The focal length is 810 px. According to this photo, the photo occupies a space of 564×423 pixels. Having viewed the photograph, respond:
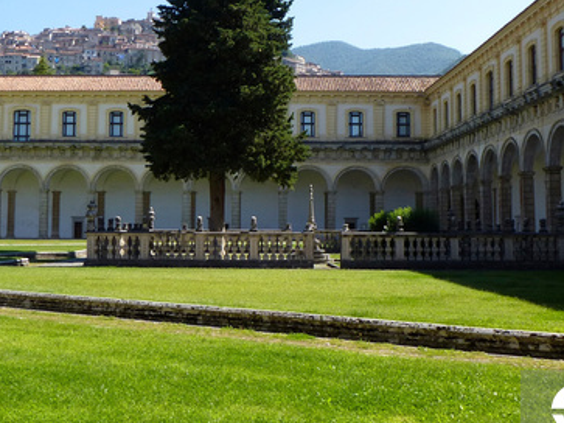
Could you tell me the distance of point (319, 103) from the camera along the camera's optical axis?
2325 inches

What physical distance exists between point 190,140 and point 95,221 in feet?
15.0

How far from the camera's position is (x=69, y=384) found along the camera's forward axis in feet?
25.6

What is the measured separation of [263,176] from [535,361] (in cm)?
2273

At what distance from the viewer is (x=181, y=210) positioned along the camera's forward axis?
5847cm

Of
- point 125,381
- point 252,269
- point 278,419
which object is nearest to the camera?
point 278,419

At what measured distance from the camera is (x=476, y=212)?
46468mm

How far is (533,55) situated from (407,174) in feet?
79.6

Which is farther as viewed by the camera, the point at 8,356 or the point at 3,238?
the point at 3,238

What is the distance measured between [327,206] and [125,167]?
14.8 metres

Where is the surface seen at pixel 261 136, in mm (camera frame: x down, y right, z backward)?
(-2890, -775, -30687)

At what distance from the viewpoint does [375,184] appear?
191 ft

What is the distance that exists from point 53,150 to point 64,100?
402 cm

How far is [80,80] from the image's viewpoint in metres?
60.6

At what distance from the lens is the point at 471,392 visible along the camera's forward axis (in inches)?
294

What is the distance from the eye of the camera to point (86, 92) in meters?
57.6

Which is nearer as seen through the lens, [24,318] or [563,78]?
[24,318]

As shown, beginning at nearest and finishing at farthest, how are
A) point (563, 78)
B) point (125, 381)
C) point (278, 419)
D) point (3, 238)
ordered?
point (278, 419), point (125, 381), point (563, 78), point (3, 238)

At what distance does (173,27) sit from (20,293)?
62.6 feet

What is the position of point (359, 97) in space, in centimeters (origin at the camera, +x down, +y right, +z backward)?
(-842, 572, -5892)

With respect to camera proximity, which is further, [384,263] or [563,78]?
[563,78]

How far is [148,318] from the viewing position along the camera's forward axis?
497 inches

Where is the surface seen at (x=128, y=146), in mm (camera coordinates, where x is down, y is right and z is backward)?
(-4605, -10949, -57098)
